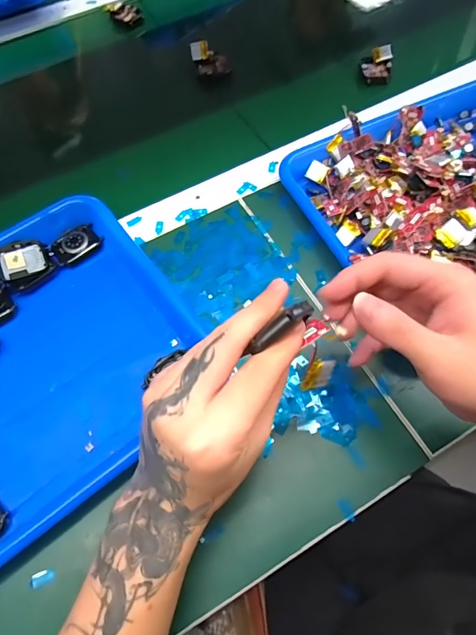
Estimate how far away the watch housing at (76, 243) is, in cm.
38.2
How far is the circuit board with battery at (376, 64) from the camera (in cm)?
49.5
